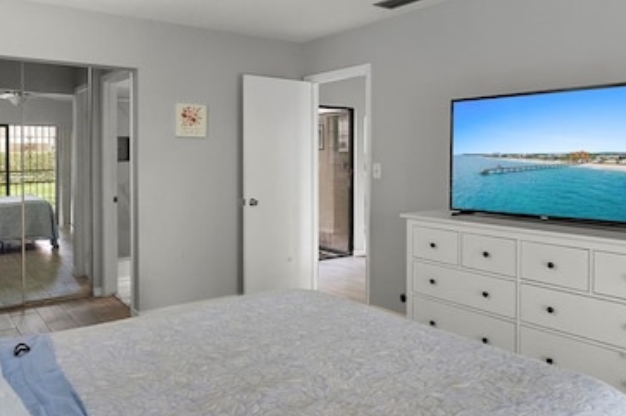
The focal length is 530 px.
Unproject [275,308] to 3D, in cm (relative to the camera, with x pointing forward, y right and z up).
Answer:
(233, -17, -42)

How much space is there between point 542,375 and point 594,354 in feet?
4.26

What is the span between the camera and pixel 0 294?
4435 millimetres

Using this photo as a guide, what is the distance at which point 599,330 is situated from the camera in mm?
2759

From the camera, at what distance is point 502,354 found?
1893 mm

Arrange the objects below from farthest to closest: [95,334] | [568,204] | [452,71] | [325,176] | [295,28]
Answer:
[325,176], [295,28], [452,71], [568,204], [95,334]

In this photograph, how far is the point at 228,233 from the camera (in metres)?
4.91

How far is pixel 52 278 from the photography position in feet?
15.7

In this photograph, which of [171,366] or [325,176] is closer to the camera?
[171,366]

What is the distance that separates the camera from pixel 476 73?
380 centimetres

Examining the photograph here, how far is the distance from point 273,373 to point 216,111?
343 centimetres

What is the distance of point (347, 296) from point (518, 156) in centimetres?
251

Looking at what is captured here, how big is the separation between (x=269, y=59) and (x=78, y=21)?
1830 mm

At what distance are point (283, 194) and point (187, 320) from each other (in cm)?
302

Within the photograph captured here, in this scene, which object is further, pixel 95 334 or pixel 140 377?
pixel 95 334

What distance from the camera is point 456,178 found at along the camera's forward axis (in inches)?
145

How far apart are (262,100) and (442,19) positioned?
175 cm

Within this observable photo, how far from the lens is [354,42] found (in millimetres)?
4716

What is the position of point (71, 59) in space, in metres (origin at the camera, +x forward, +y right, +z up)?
(3.89, -1.87, 1.15)

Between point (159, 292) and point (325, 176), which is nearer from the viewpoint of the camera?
point (159, 292)

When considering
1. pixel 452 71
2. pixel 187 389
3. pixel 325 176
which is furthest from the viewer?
pixel 325 176

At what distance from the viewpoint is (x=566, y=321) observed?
2888mm

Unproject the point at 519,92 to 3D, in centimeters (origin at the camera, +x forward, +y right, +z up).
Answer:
(352, 134, 77)
